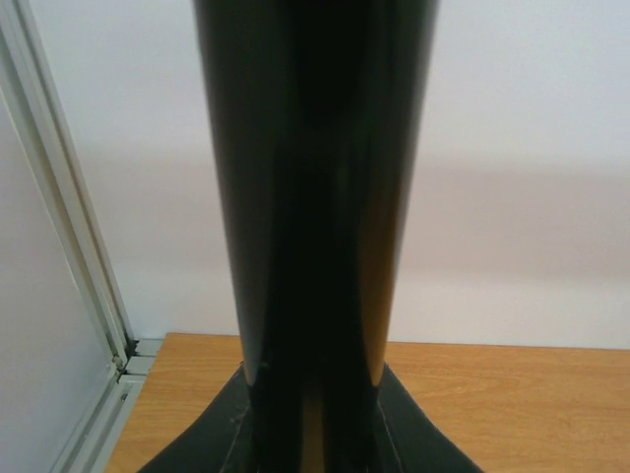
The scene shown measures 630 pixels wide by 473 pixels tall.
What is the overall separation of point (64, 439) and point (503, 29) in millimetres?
598

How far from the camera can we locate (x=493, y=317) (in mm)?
501

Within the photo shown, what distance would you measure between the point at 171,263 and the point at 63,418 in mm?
202

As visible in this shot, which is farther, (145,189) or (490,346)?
(490,346)

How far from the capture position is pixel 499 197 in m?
0.412

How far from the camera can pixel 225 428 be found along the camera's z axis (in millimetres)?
60

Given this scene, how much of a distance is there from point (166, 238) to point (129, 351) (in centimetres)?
19.1

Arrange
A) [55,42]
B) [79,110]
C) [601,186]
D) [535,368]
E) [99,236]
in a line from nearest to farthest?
[55,42], [79,110], [601,186], [99,236], [535,368]

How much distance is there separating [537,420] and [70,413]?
529 millimetres

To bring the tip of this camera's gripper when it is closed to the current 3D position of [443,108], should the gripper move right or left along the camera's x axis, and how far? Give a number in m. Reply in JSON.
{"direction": "right", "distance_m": 0.124}

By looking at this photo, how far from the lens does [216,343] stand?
0.516 m

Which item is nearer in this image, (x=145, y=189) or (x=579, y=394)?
(x=145, y=189)

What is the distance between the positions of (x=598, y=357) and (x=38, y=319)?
0.672 meters

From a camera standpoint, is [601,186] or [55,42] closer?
[55,42]

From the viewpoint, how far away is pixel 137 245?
45.7 centimetres

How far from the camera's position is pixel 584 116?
0.365 metres

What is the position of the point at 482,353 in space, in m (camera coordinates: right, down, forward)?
(0.228, 0.159, 0.510)

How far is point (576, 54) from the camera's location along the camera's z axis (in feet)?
1.106

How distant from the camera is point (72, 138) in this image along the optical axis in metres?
0.391

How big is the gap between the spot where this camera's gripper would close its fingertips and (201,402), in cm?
40.3

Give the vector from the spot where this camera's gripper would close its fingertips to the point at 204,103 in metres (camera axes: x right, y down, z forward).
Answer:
(-0.104, -0.158, 0.274)

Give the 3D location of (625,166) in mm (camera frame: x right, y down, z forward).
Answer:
(320, -69, 390)

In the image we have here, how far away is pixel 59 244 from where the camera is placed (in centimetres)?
40.5

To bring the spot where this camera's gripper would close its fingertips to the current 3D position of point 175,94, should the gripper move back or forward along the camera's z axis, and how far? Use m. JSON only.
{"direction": "forward", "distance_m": 0.269}

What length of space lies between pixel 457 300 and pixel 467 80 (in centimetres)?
26.6

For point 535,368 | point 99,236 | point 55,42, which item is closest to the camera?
point 55,42

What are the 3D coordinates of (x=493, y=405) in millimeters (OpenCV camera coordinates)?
(212, 200, 445)
